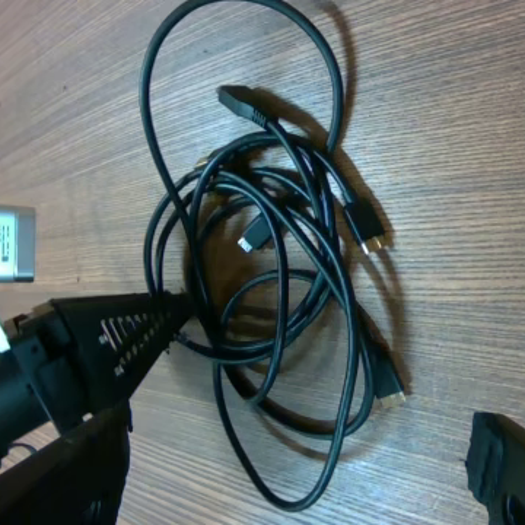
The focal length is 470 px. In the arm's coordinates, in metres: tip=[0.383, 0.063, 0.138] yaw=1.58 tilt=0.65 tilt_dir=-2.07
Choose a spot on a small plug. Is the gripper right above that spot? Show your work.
Small plug: pixel (360, 213)
Spot straight below the gripper: (485, 303)
Gap right in the picture ≈ -0.063 m
Gap up in the picture ≈ 0.040 m
Picture right, in the arm's axes = (cos(yaw), sin(yaw)) = (cos(1.58), sin(1.58)) = (-0.009, 1.000)
Picture up, in the arm's axes = (-sin(yaw), cos(yaw)) = (-1.000, -0.009)
Move = gap right × picture right + gap up × picture up = -0.063 × (-0.009, 1.000) + 0.040 × (-1.000, -0.009) = (-0.039, -0.063) m
Target = tip + move = (0.383, 0.063) + (-0.039, -0.063) = (0.344, 0.000) m
Length of the move = √((-0.039)² + (-0.063)²) = 0.074 m
Lined up (within 0.02 m)? 0.074 ≥ 0.02, so no
